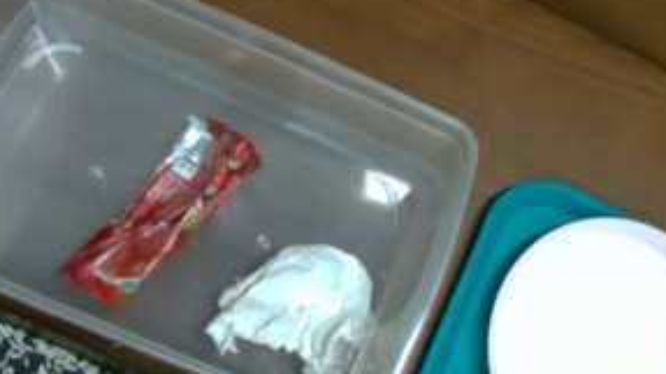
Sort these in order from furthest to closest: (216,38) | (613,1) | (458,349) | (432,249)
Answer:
(613,1) → (458,349) → (216,38) → (432,249)

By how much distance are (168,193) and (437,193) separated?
17.3 cm

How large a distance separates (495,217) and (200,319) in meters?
0.211

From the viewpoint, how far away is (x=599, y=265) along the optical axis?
1.725 feet

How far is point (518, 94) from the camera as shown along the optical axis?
22.29 inches

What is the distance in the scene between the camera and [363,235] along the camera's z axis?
0.516m

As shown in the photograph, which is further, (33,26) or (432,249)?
(33,26)

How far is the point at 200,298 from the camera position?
493 millimetres

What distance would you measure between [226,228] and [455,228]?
0.163 m

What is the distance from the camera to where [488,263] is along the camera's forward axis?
1.714ft

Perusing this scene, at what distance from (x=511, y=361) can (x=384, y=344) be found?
114 millimetres

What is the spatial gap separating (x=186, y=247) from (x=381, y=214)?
0.433 ft

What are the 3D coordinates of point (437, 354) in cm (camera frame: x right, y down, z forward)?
(7.0, 11.0, 49.5)

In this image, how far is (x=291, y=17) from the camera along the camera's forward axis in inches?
22.11

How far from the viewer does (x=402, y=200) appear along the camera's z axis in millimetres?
526

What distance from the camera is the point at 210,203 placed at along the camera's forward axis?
465 mm

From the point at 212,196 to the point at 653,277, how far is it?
315 millimetres

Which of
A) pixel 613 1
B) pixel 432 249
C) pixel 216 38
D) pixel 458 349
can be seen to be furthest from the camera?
pixel 613 1

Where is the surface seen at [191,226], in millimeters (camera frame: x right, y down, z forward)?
(-85, 24, 464)

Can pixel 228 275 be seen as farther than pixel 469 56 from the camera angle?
No

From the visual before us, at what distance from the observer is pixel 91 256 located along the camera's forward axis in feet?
1.529

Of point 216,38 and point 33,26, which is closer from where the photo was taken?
point 216,38

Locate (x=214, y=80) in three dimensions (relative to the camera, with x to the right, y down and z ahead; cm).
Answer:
(-8.0, -7.4, 52.6)
